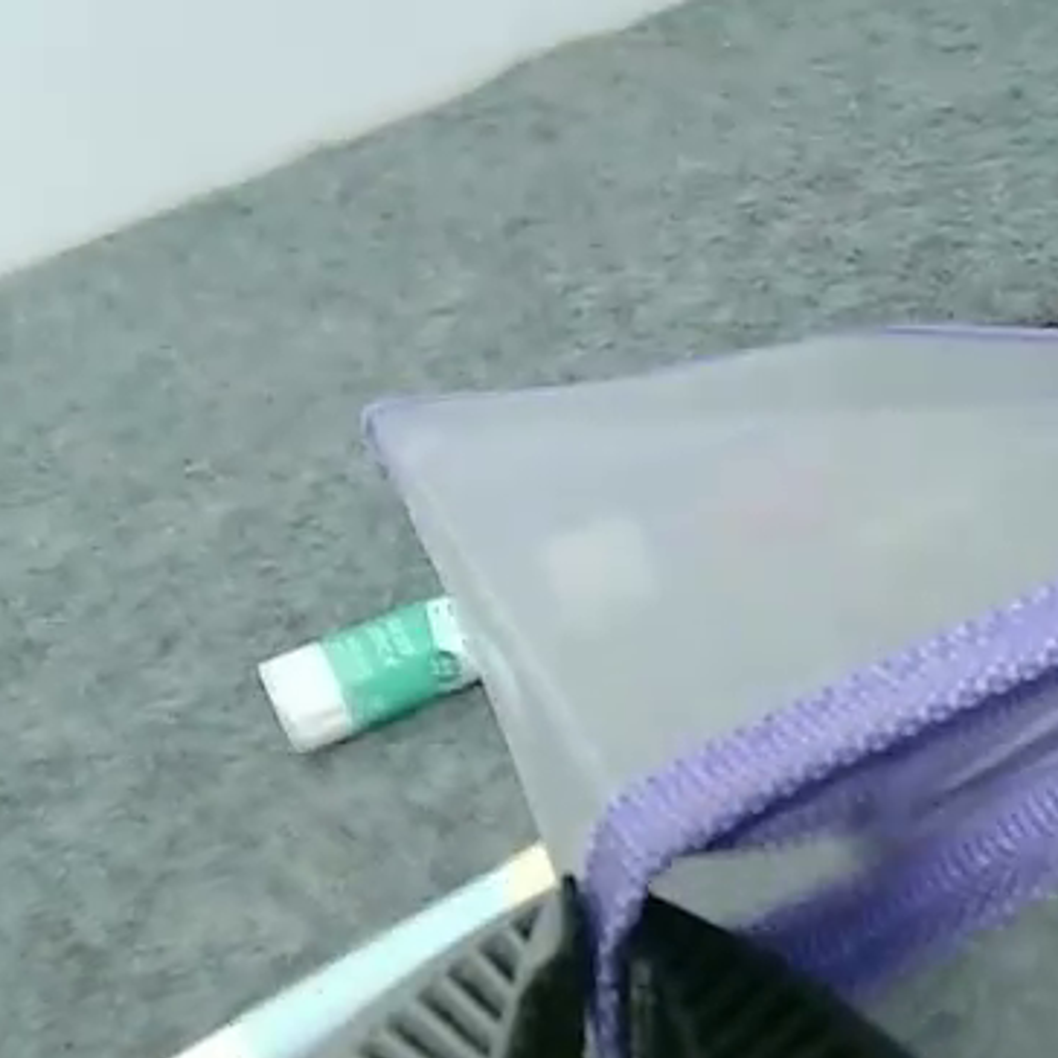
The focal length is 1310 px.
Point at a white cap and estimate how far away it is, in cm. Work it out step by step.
Position in the image: (297, 681)
Edge pixels: (288, 654), (325, 742)
Size in pixels = sqrt((325 - 288)^2 + (742 - 654)^2) = 95 px
Actual size ≈ 1.9 cm
Depth = focal length * actual size / size in pixels = 1310 * 1.9 / 95 = 26.2 cm
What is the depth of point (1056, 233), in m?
0.369
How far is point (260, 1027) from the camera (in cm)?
21.6
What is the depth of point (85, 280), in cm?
40.7
